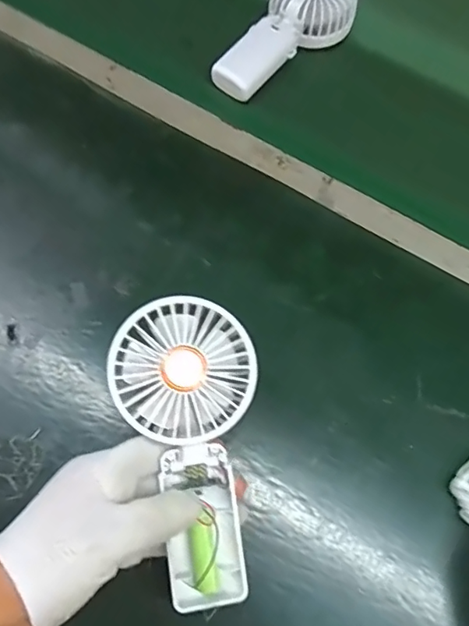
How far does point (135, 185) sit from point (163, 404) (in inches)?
8.96

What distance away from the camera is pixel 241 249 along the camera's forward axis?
1.432ft

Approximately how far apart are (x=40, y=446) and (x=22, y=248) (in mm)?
163

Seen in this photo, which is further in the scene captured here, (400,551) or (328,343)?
(328,343)

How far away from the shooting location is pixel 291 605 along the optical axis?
34.2cm

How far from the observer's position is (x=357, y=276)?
1.393ft

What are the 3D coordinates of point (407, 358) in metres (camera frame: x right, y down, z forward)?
(0.135, 0.036, 0.402)

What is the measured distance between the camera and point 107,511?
11.00 inches

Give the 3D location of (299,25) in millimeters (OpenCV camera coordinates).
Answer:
(64, -283, 511)

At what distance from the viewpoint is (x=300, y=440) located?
1.251 ft

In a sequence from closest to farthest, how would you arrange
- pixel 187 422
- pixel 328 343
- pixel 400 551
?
pixel 187 422, pixel 400 551, pixel 328 343

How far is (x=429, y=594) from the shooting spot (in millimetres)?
345

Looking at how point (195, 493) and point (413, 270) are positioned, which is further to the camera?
point (413, 270)

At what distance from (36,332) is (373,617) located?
1.033ft

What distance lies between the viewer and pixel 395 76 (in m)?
0.704

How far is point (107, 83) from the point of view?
1.629 feet

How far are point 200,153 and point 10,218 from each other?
0.567 feet

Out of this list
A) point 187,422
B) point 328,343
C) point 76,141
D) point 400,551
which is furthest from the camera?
point 76,141

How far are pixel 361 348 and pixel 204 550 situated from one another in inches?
7.51

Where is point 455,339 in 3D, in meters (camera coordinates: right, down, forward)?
(0.173, 0.021, 0.406)

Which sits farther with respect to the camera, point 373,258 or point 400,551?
point 373,258

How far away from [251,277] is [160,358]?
0.142 metres

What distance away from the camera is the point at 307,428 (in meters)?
0.385
